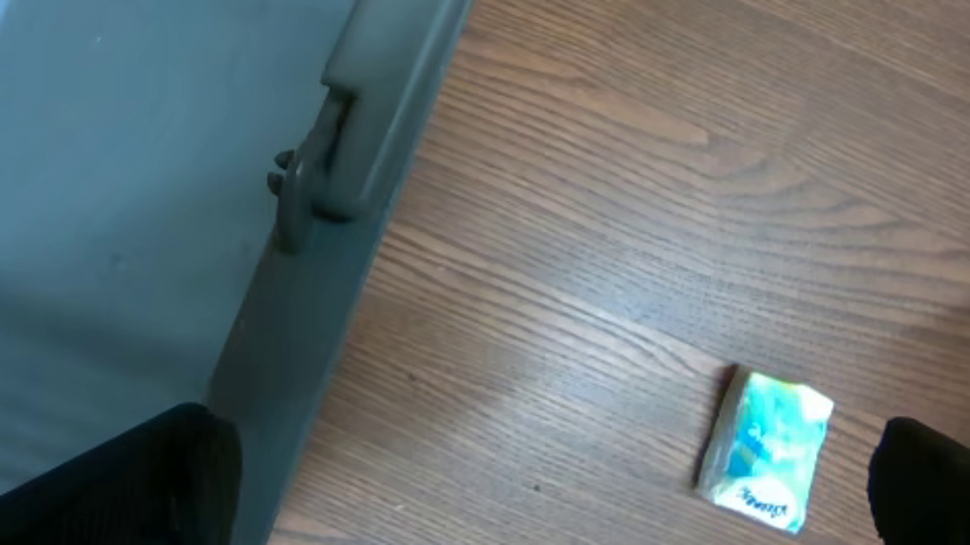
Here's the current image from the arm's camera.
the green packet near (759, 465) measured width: 5.6 centimetres
